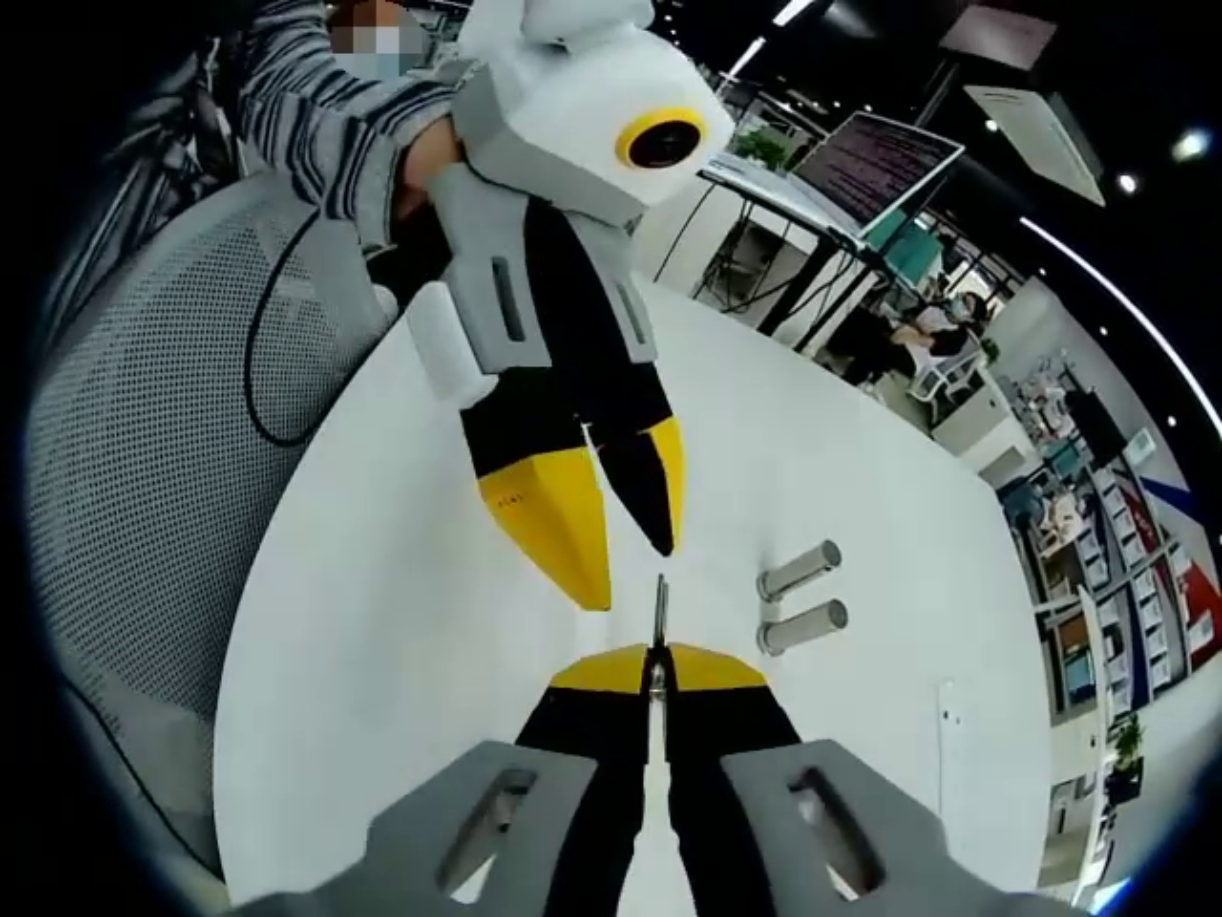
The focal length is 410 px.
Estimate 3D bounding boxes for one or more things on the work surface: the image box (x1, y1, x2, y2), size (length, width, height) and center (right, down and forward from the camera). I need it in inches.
- metal cylinder: [756, 600, 848, 657]; [0.9, 0.6, 2.5]; [4.5, 4.2, 8.5] in
- metal cylinder: [756, 541, 842, 604]; [0.8, 0.7, 2.5]; [4.7, 3.0, 9.5] in

